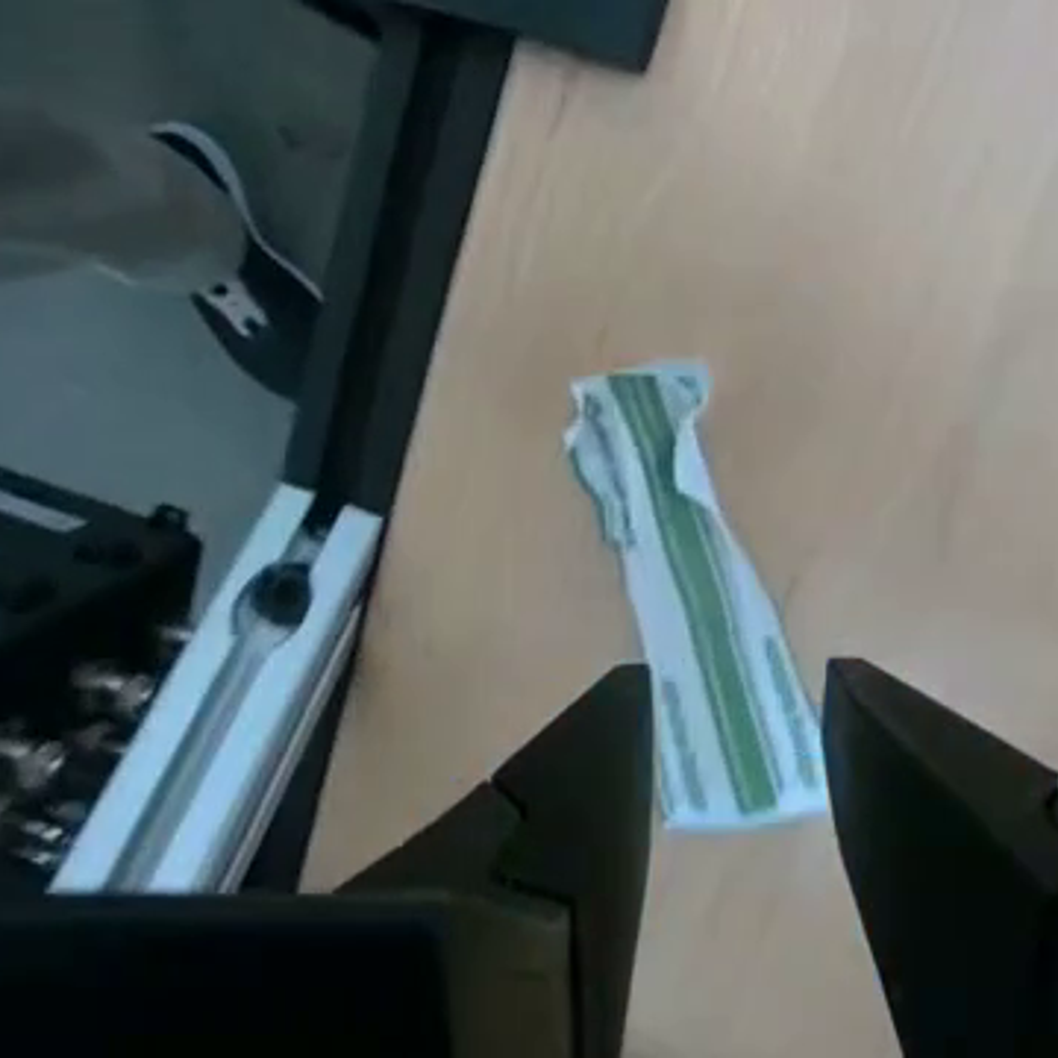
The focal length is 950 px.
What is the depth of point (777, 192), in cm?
13.6
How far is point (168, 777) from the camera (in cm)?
13.3
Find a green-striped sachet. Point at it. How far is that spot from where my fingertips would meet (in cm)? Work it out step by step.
Where the fingertips would meet: at (732, 700), depth ≈ 10.9 cm
Green-striped sachet: at (677, 574), depth ≈ 15.2 cm
Forward = object depth - fingertip depth = 15.2 - 10.9 = 4.3 cm
Right of the fingertips ≈ -0.5 cm
Down from the fingertips ≈ -1.3 cm
Straight-line distance = √(forward² + right² + down²) = √(4.3² + (-0.5)² + (-1.3)²) = 4.5 cm
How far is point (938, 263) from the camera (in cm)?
13.7
